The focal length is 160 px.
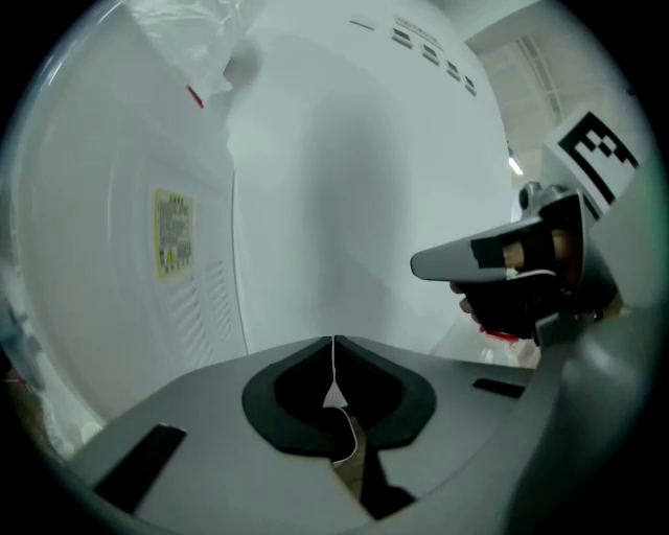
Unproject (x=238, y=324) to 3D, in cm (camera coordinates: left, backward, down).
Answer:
(18.1, -26.0, 11.0)

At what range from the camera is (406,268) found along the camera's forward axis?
0.357 m

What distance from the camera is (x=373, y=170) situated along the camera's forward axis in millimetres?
277

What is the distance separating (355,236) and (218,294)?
24.9 centimetres

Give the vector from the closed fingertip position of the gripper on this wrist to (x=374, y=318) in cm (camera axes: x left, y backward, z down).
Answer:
(-8.8, -25.8, 7.4)

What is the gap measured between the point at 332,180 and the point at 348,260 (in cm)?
15.4

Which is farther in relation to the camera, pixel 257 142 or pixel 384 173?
pixel 384 173

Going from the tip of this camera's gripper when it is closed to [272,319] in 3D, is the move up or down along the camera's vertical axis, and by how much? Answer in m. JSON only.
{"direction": "down", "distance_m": 0.054}

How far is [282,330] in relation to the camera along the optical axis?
12.15 inches

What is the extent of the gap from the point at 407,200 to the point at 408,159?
0.094m

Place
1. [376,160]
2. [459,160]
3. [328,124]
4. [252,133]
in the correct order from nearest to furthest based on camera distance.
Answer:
1. [252,133]
2. [328,124]
3. [376,160]
4. [459,160]

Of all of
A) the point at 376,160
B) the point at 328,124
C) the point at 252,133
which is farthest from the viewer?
the point at 376,160

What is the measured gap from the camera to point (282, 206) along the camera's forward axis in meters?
0.249

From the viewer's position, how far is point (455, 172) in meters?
0.342

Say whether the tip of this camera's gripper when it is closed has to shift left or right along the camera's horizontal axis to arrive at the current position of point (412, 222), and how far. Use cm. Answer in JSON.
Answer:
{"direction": "right", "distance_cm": 16.8}

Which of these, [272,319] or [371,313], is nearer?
[272,319]

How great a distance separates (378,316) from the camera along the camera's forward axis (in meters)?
0.370

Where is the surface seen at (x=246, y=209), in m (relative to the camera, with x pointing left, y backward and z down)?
(0.147, -0.233, -0.094)

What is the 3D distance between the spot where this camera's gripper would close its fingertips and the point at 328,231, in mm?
209

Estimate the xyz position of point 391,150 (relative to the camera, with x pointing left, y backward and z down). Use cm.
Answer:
(-11.8, -27.7, -24.1)

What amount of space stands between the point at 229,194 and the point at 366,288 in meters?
0.312

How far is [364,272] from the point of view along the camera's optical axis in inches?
12.80

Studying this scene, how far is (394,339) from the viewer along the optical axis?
0.413 metres

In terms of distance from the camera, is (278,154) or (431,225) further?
(431,225)

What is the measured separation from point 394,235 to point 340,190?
0.149 m

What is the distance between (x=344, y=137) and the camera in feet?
0.807

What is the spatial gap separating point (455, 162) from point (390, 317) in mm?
472
